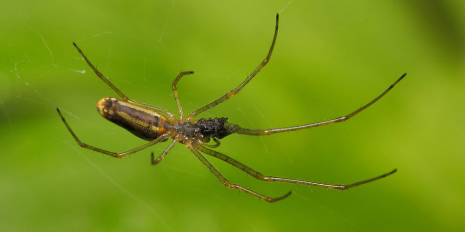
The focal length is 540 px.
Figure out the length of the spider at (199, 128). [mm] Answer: 27mm
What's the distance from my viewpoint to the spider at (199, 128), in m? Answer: 0.04m
